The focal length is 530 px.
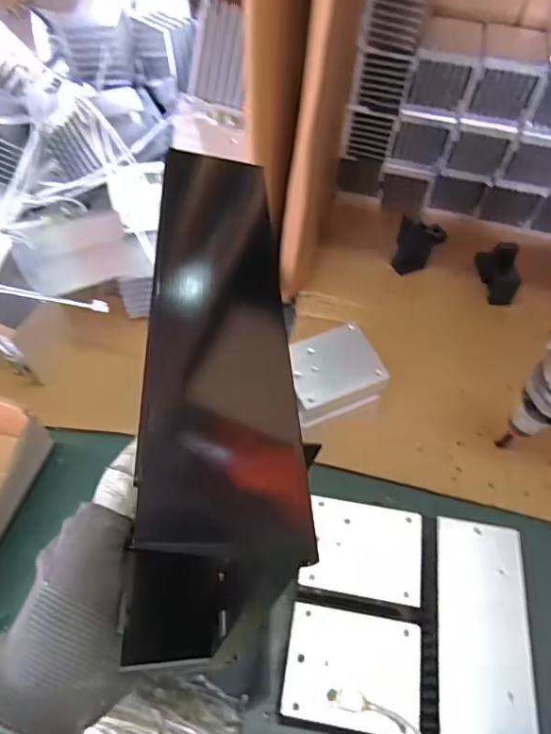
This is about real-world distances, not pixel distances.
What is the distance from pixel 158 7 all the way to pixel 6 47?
0.13 m

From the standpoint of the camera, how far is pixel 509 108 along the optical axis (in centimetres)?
48.4

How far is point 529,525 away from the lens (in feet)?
1.28

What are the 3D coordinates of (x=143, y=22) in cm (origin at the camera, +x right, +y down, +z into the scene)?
(-11.4, -29.9, 45.3)

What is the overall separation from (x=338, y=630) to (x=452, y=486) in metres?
0.16

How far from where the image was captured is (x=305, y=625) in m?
0.30

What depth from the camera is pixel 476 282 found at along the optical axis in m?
0.53

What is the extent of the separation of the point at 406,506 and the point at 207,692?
7.39 inches

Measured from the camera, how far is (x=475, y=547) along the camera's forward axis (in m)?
0.32

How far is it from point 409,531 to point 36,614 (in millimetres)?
214

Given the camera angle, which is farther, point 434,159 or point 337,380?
point 434,159

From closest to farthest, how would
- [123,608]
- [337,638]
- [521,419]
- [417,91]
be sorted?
1. [123,608]
2. [337,638]
3. [521,419]
4. [417,91]

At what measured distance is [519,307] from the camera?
0.52m

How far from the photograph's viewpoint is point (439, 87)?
18.94 inches

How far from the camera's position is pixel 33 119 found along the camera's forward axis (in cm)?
41.9

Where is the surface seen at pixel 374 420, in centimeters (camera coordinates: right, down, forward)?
(8.2, 4.4, 43.9)

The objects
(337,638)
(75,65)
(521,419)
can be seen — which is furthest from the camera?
(75,65)

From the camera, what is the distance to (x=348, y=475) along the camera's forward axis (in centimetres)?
41.9

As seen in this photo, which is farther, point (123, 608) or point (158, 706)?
point (158, 706)

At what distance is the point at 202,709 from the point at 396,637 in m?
0.13

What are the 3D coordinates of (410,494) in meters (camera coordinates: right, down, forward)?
(0.105, 0.099, 0.408)

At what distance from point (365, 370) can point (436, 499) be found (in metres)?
0.12

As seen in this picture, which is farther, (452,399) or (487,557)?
(452,399)
